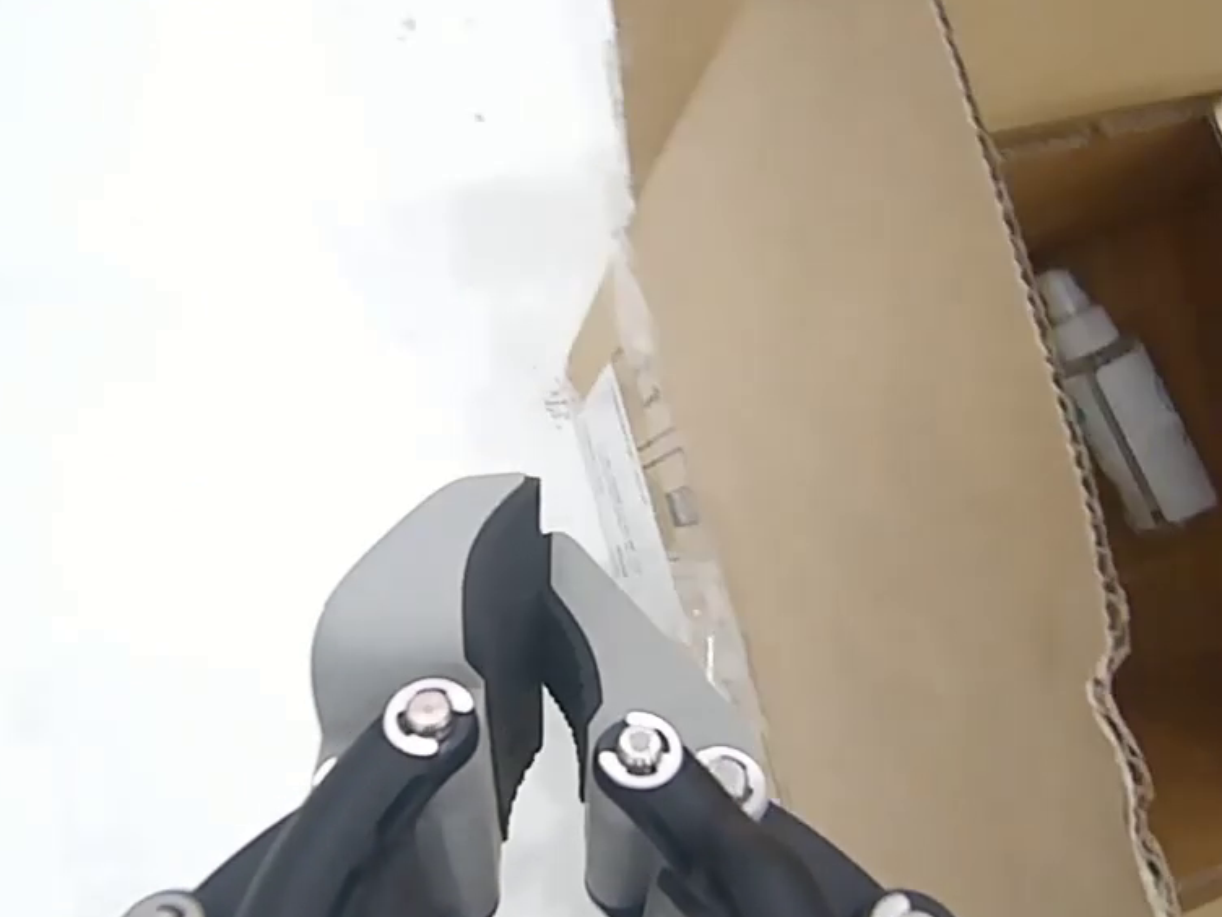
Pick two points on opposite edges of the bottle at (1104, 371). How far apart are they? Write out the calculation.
True size ≈ 13.4 cm
Endpoints: (1055, 268), (1177, 523)
Size in pixels = √((1177 − 1055)² + (523 − 268)²) = 283 px
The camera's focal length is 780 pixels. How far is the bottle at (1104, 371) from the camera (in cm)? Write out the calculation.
Distance = focal length × true size ÷ size in pixels = 780 × 13.4 ÷ 283 = 36.9 cm
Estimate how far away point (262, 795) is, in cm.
34.9
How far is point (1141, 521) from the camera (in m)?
0.367
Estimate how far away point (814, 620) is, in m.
0.167
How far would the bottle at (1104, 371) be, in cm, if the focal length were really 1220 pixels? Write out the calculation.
Distance = focal length × true size ÷ size in pixels = 1220 × 13.4 ÷ 283 = 57.8 cm
